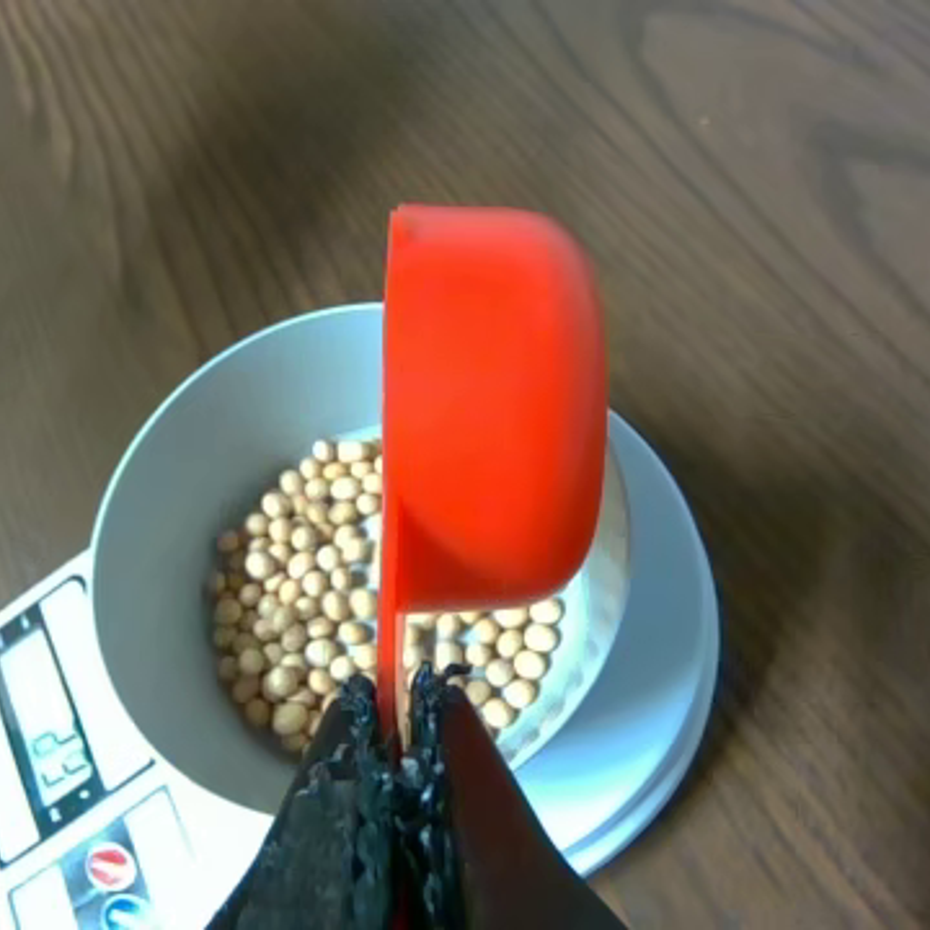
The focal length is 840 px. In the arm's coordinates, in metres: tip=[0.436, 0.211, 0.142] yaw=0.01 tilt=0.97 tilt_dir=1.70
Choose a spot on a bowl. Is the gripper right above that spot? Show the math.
Bowl: at (288, 391)
Going straight down, the gripper lands at: (474, 874)
Offset right in the picture: about -0.037 m
Offset up in the picture: about 0.110 m
Picture right, in the arm's axes = (cos(yaw), sin(yaw)) = (cos(0.01), sin(0.01)) = (1.000, 0.010)
Picture up, in the arm's axes = (-sin(yaw), cos(yaw)) = (-0.010, 1.000)
Move = offset right * picture right + offset up * picture up = -0.037 * (1.000, 0.010) + 0.110 * (-0.010, 1.000) = (-0.038, 0.110) m
New position = tip + move = (0.436, 0.211) + (-0.038, 0.110) = (0.398, 0.321) m
Length of the move = sqrt((-0.038)^2 + 0.110^2) = 0.116 m
Lined up (within 0.02 m)? 0.116 >= 0.02, so no
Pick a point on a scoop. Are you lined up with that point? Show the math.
Scoop: at (494, 344)
Going straight down, the gripper lands at: (474, 874)
Offset right in the picture: about 0.017 m
Offset up in the picture: about 0.050 m
Picture right, in the arm's axes = (cos(yaw), sin(yaw)) = (cos(0.01), sin(0.01)) = (1.000, 0.010)
Picture up, in the arm's axes = (-sin(yaw), cos(yaw)) = (-0.010, 1.000)
Move = offset right * picture right + offset up * picture up = 0.017 * (1.000, 0.010) + 0.050 * (-0.010, 1.000) = (0.017, 0.050) m
New position = tip + move = (0.436, 0.211) + (0.017, 0.050) = (0.453, 0.261) m
Length of the move = sqrt(0.017^2 + 0.050^2) = 0.053 m
Lined up (within 0.02 m)? 0.053 >= 0.02, so no
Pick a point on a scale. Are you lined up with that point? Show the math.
Scale: at (114, 851)
Going straight down, the gripper lands at: (474, 874)
Offset right in the picture: about -0.095 m
Offset up in the picture: about 0.005 m
Picture right, in the arm's axes = (cos(yaw), sin(yaw)) = (cos(0.01), sin(0.01)) = (1.000, 0.010)
Picture up, in the arm's axes = (-sin(yaw), cos(yaw)) = (-0.010, 1.000)
Move = offset right * picture right + offset up * picture up = -0.095 * (1.000, 0.010) + 0.005 * (-0.010, 1.000) = (-0.095, 0.004) m
New position = tip + move = (0.436, 0.211) + (-0.095, 0.004) = (0.341, 0.215) m
Length of the move = sqrt((-0.095)^2 + 0.004^2) = 0.095 m
Lined up (within 0.02 m)? 0.095 >= 0.02, so no
